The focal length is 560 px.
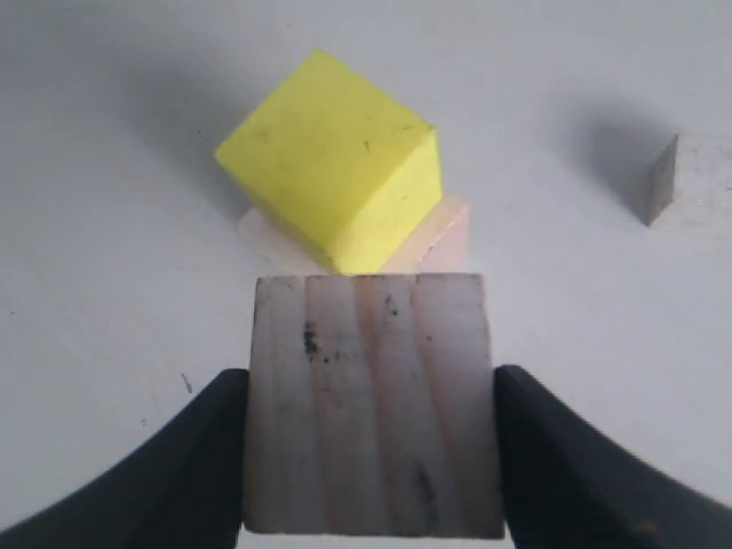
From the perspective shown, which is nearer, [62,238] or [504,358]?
[504,358]

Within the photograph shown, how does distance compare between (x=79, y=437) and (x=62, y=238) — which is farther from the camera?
(x=62, y=238)

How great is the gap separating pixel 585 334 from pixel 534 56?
179 millimetres

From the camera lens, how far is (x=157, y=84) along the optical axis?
1.325ft

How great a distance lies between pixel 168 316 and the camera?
350 mm

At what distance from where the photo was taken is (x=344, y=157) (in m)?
0.199

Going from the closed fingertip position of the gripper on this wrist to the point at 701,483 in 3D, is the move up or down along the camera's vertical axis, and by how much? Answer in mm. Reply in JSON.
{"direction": "down", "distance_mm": 78}

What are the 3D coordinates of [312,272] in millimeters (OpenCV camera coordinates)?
(-23, 9, 255)

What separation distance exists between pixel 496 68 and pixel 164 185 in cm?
23.2

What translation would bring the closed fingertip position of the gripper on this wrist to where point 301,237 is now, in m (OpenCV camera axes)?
(-0.025, -0.039, 0.090)

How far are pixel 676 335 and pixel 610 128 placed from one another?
0.125 meters

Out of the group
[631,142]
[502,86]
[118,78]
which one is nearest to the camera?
[631,142]

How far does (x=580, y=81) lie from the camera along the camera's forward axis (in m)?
0.351

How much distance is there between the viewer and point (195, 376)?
0.335m

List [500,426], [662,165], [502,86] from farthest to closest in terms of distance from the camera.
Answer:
[502,86] > [662,165] > [500,426]

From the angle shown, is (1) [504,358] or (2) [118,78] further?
(2) [118,78]

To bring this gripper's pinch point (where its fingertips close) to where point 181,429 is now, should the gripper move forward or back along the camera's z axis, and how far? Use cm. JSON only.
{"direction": "back", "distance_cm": 2.9}

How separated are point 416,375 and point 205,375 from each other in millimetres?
255

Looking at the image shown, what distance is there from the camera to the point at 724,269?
0.304 m

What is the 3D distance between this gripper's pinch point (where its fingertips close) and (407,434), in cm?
3.3

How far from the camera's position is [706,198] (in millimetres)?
278

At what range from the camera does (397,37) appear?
1.259 feet

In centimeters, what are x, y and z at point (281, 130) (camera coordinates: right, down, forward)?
(-3.0, -4.5, 20.6)

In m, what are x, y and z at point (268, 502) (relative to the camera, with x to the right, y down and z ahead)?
(-0.012, 0.031, 0.071)

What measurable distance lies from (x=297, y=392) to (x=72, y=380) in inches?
11.67

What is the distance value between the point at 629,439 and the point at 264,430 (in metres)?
0.244

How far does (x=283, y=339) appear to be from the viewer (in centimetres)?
11.2
